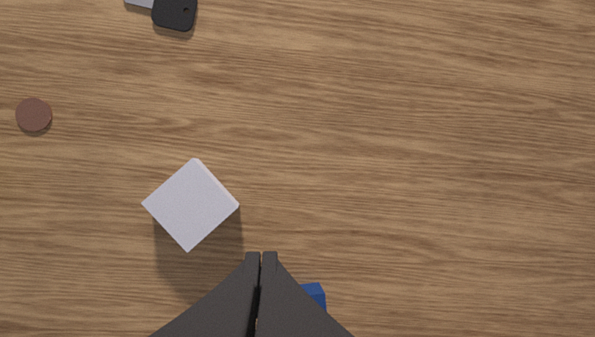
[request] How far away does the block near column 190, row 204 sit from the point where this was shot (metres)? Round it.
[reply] 0.24 metres.
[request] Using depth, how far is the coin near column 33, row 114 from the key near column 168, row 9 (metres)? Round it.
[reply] 0.11 metres.
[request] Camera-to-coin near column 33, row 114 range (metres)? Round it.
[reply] 0.26 metres.
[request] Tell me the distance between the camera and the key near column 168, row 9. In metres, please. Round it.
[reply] 0.26 metres.
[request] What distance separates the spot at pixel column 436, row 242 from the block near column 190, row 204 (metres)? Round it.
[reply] 0.18 metres.
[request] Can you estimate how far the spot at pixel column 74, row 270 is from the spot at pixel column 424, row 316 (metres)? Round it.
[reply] 0.24 metres.
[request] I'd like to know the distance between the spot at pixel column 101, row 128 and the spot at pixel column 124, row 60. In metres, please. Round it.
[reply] 0.05 metres.
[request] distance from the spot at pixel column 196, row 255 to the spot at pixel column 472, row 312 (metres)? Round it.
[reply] 0.20 metres.
